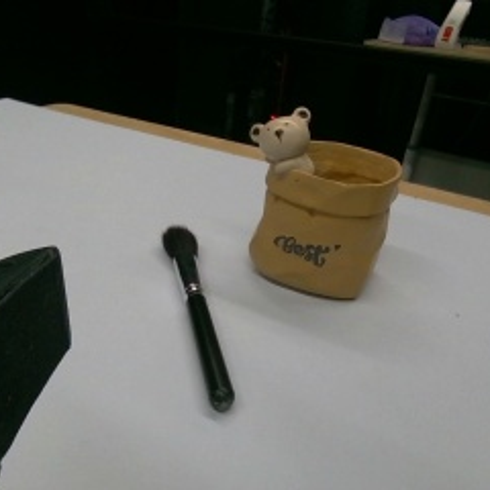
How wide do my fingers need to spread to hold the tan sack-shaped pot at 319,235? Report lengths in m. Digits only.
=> 0.071
